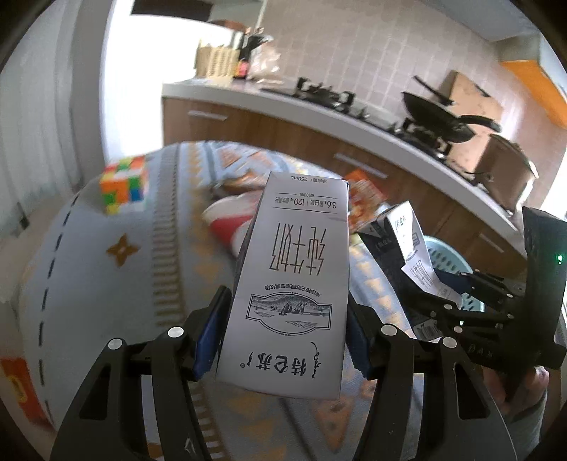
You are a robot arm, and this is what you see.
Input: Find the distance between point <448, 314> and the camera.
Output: 11.6 cm
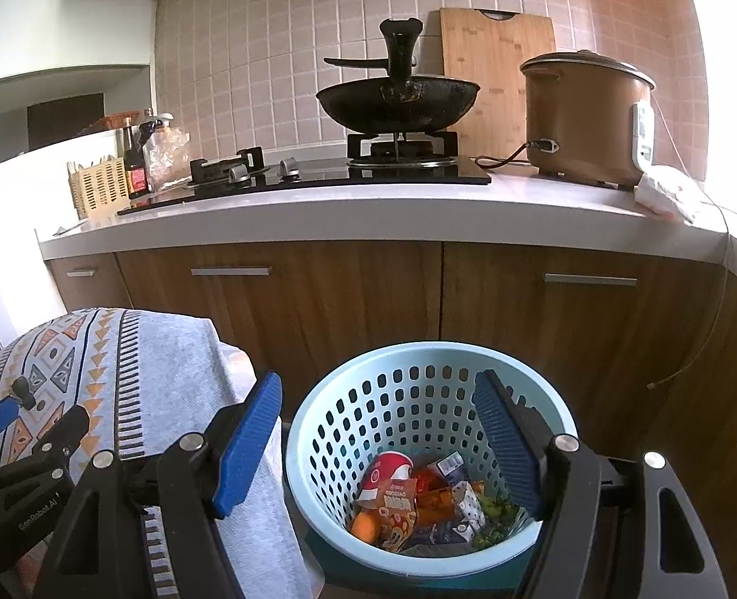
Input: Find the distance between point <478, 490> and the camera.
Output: 35.0 cm
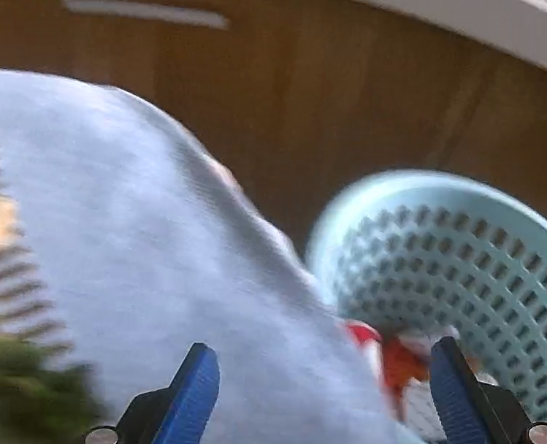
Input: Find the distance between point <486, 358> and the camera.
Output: 42.2 cm
